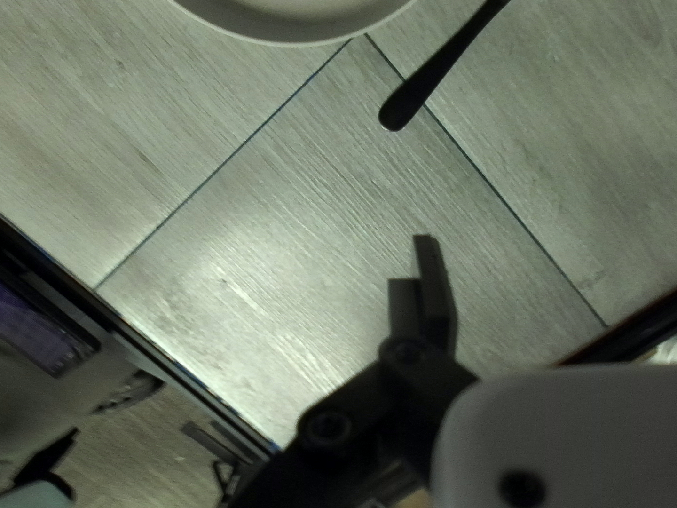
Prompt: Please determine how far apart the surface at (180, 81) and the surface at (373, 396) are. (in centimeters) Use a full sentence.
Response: The distance of the surface at (180, 81) from the surface at (373, 396) is about 32 cm.

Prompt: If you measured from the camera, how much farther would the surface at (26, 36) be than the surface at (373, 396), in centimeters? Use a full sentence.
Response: The front-to-back separation from the surface at (373, 396) back to the surface at (26, 36) is 26 cm.

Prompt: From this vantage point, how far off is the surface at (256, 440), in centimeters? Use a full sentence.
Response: Relative to the camera, the surface at (256, 440) sits at a depth of 50 cm.

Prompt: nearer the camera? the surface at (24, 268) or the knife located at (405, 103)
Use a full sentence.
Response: From the camera's viewpoint, the closer of the surface at (24, 268) and the knife located at (405, 103) is the knife located at (405, 103).

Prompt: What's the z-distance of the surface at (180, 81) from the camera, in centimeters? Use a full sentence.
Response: Measured from the camera, the surface at (180, 81) is 36 cm away.

